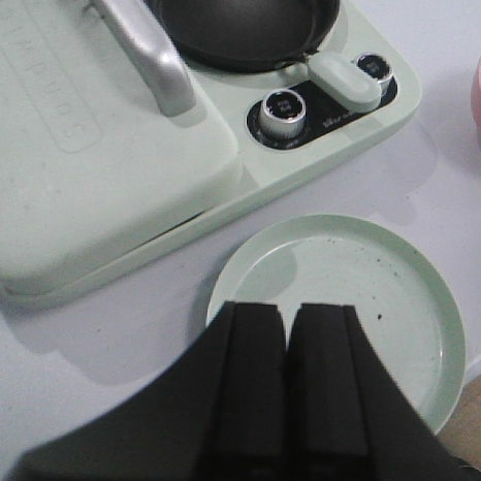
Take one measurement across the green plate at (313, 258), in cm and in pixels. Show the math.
Actual span ≈ 18.0 cm
Opposite edges: (240, 247), (465, 357)
Span in the image = √((465 - 240)² + (357 - 247)²) = 250 px
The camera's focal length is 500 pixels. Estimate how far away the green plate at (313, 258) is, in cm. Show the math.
Distance = focal length × actual span / span in the image = 500 × 18.0 / 250 = 36.0 cm
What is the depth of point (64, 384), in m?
0.338
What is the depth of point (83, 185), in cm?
29.4
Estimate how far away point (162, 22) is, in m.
0.402
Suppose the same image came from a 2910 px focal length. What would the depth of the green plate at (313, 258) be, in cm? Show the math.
Distance = focal length × actual span / span in the image = 2910 × 18.0 / 250 = 209.5 cm
